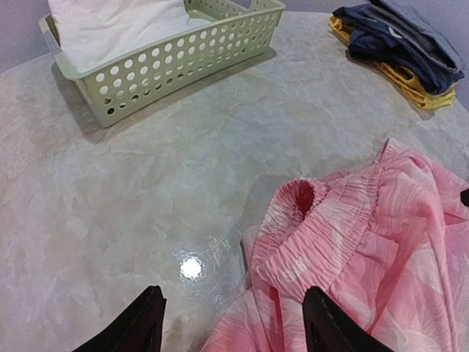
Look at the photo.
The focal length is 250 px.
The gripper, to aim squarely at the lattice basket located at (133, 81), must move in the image up.
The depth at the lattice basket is 22 cm.
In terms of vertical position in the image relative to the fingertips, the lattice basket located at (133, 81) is further up.
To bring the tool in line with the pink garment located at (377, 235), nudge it right.
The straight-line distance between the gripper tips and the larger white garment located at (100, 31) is 35 cm.
